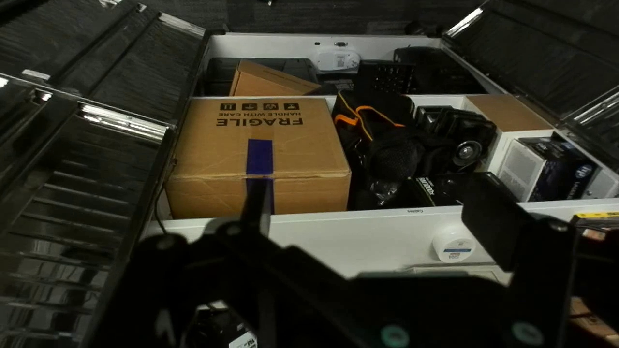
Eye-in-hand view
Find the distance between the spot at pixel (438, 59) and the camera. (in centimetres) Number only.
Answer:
114.9
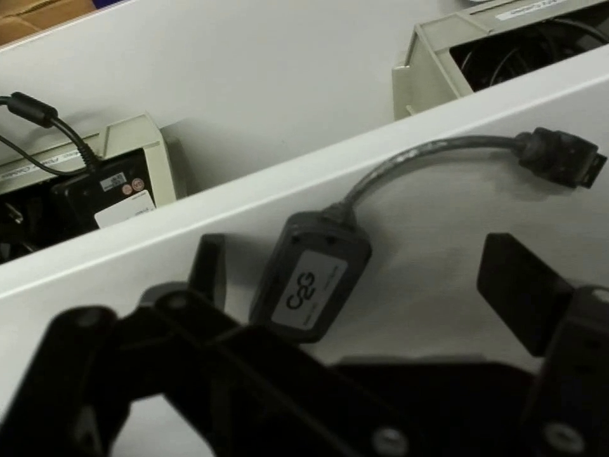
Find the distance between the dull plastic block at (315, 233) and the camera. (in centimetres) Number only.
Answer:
16.2
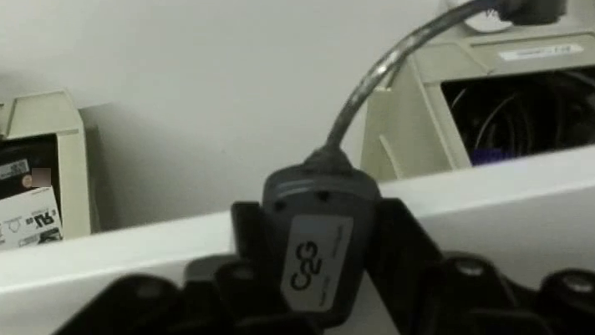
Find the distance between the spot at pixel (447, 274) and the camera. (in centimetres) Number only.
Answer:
13.0
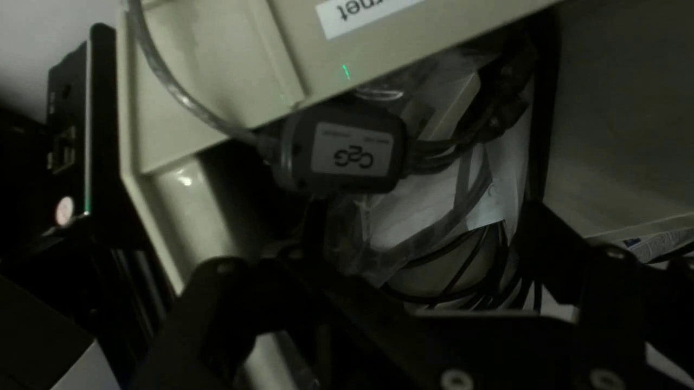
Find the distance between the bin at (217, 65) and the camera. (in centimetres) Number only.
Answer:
10.6
